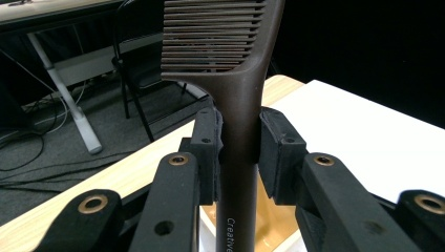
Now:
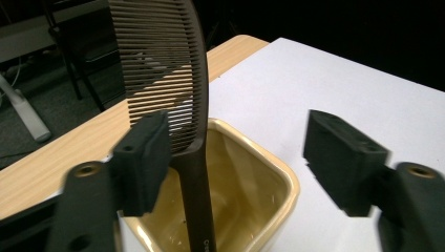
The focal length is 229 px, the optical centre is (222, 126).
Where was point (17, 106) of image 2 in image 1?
[77, 121]
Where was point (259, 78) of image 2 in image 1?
[293, 116]
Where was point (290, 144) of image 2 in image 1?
hidden
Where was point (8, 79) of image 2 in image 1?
[74, 97]
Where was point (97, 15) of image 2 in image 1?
[151, 48]
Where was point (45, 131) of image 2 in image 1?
[98, 145]
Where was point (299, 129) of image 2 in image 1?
hidden
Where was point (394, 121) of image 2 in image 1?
[419, 164]
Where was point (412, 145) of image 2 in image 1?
[436, 189]
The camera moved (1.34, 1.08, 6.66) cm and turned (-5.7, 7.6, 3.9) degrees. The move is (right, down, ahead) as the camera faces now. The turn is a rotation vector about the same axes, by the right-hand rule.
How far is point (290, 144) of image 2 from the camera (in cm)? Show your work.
Match in image 1: hidden, so can't triangulate
Depth by eye ≈ 28.2 cm
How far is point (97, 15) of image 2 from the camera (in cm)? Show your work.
Match in image 1: (151, 48)
Lens distortion: small
Corrected for the turn = (151, 48) rotated by (5.7, -7.6, -3.9) degrees = (106, 23)
Parallax in x = 106 - 97 = 9 px, too small to triangulate
Depth by eye ≈ 106.8 cm
